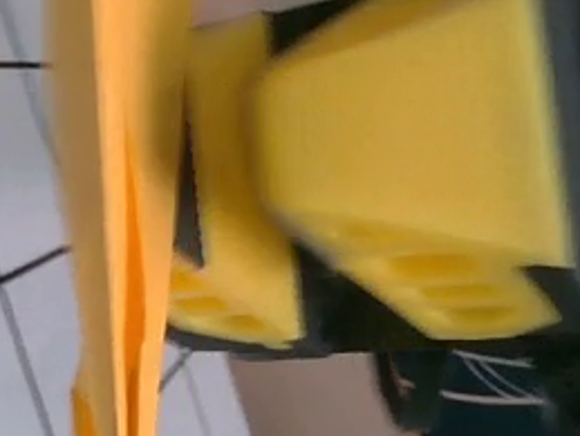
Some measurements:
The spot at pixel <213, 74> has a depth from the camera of 5.3 inches.
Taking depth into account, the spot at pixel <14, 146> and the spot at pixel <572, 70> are 13.8 inches apart.
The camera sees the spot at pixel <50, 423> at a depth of 15.1 inches.
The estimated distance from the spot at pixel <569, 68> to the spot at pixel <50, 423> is 12.7 inches.
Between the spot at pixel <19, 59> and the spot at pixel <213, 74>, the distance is 14.0 inches.
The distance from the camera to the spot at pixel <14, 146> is 16.7 inches.
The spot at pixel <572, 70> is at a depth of 4.6 inches.
